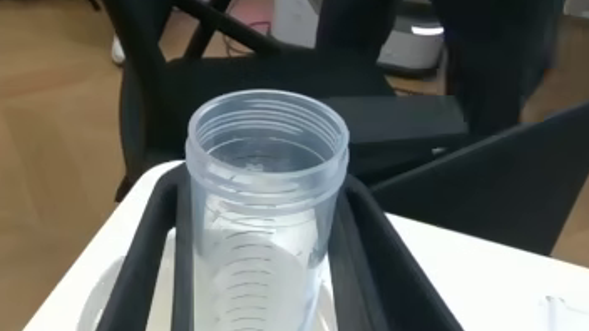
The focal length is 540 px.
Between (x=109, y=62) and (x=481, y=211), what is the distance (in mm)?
1524

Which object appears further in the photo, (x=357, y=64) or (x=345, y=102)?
(x=357, y=64)

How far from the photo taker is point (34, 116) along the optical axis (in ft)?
4.935

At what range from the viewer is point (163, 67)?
494 mm

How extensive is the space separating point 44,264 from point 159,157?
739 millimetres

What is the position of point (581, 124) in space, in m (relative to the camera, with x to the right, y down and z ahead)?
(0.229, -0.032, 0.477)

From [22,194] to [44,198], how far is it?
2.32 inches

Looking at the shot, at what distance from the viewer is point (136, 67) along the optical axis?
486 millimetres

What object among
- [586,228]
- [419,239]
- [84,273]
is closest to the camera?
[84,273]

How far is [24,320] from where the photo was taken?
996 millimetres

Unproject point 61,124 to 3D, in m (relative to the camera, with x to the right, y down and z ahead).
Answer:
(-0.671, -0.120, 1.489)

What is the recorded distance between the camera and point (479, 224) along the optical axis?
1.740 ft

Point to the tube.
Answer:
[263, 243]

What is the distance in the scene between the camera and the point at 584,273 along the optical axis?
0.979 ft

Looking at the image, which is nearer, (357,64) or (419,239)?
(419,239)

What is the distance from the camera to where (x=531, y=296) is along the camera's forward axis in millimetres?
283

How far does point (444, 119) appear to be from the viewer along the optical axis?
0.489 metres

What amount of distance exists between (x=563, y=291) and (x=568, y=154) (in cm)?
24.2
